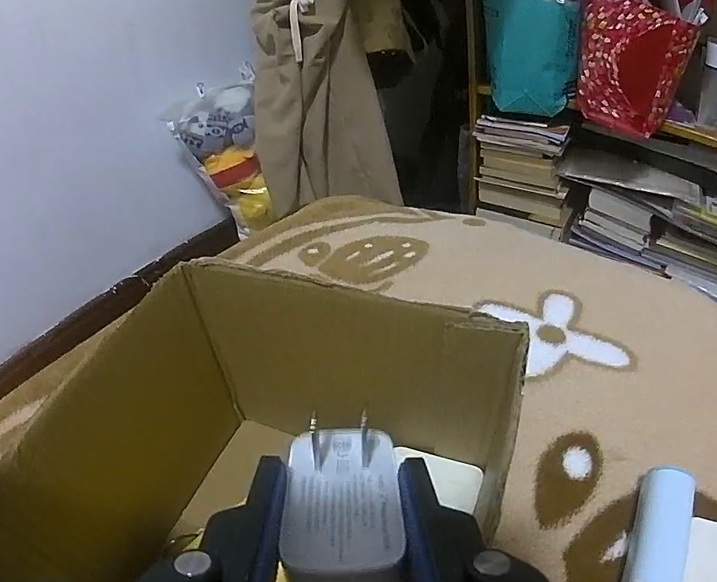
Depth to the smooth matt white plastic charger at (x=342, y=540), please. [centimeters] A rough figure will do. around 9 centimeters
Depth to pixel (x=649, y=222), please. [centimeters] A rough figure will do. around 88 centimeters
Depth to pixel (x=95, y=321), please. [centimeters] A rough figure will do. around 107 centimeters
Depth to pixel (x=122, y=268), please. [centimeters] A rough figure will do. around 111 centimeters
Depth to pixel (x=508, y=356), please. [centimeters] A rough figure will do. around 16 centimeters
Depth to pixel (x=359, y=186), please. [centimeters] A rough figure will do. around 110 centimeters
